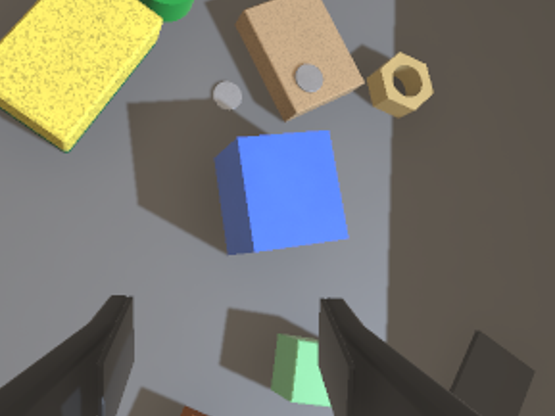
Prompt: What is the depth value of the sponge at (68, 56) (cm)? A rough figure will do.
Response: 28 cm

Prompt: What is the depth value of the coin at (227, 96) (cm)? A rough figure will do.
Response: 35 cm

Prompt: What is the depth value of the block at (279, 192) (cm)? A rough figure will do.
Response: 29 cm

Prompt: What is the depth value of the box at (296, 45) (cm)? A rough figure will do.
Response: 35 cm

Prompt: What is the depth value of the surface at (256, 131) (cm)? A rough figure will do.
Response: 35 cm

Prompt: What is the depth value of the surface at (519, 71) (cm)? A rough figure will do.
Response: 44 cm

